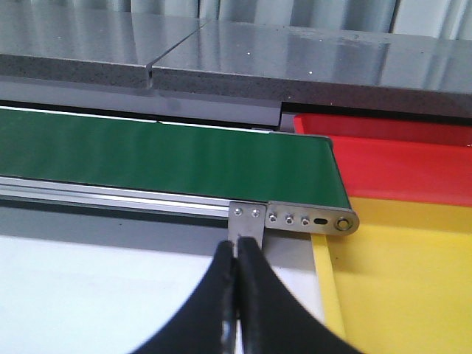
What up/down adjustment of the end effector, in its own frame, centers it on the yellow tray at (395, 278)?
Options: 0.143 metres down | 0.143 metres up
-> 0.143 metres down
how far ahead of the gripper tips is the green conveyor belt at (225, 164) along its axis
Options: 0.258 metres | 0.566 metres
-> 0.258 metres
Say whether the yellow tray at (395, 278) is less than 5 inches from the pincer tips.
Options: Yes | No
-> No
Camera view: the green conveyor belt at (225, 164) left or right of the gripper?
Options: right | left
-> left
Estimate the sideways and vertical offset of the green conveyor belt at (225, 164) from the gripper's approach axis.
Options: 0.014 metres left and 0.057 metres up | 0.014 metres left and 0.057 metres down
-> 0.014 metres left and 0.057 metres down
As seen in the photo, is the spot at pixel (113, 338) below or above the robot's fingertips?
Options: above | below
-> below
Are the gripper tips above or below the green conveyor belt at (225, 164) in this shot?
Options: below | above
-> below
